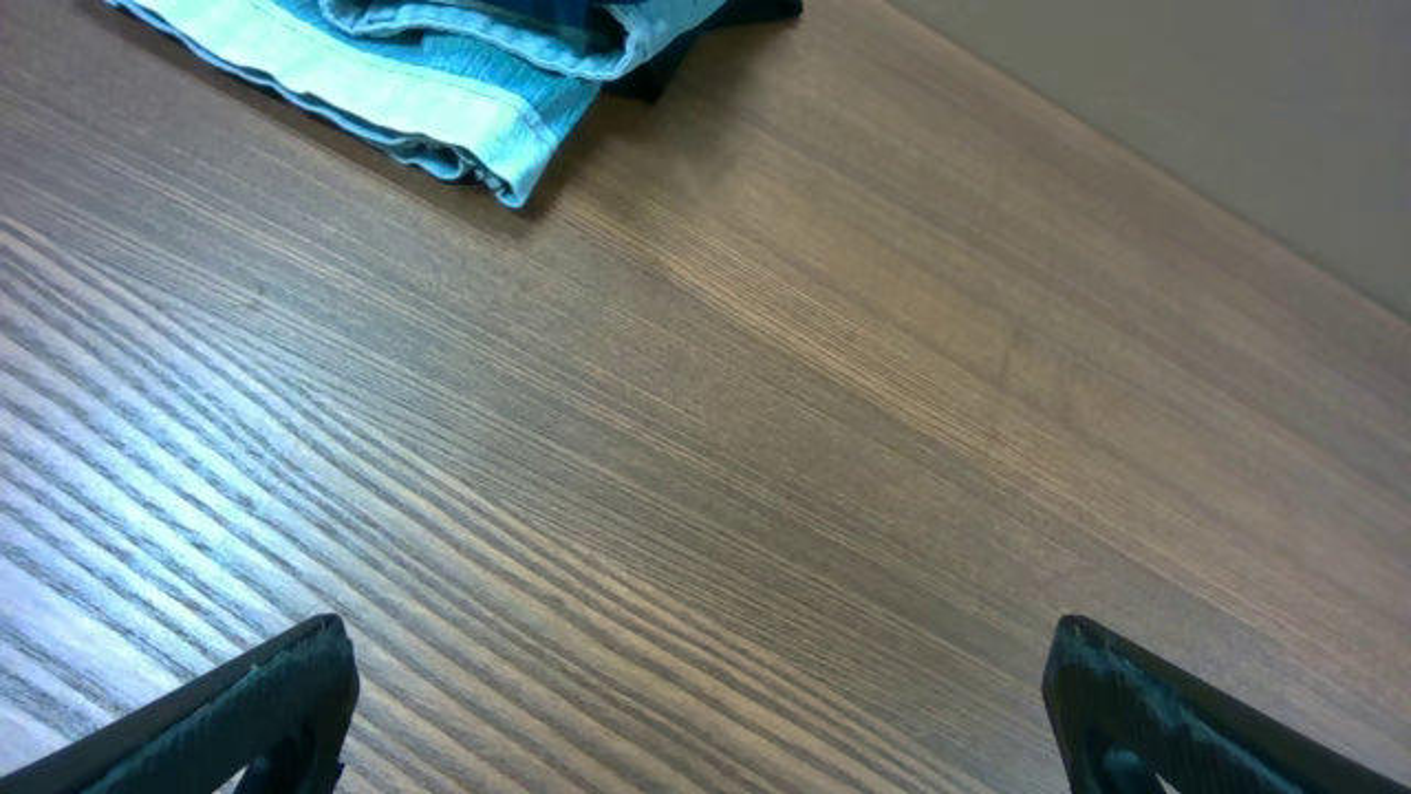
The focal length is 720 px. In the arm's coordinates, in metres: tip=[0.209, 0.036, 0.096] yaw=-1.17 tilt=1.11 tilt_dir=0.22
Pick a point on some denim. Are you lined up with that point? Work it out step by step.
Denim: pixel (433, 95)
Spot straight below the gripper: (548, 769)
Error right in the image ≈ -0.076 m
Error up in the image ≈ 0.213 m
Image right, in the arm's axes = (cos(yaw), sin(yaw)) = (cos(-1.17), sin(-1.17)) = (0.390, -0.921)
Image up, in the arm's axes = (-sin(yaw), cos(yaw)) = (0.921, 0.390)
Move = error right × image right + error up × image up = -0.076 × (0.390, -0.921) + 0.213 × (0.921, 0.390) = (0.167, 0.153) m
Goal = tip + move = (0.209, 0.036) + (0.167, 0.153) = (0.376, 0.189) m
Length of the move = √(0.167² + 0.153²) = 0.226 m
Lined up (within 0.02 m)? 0.226 ≥ 0.02, so no
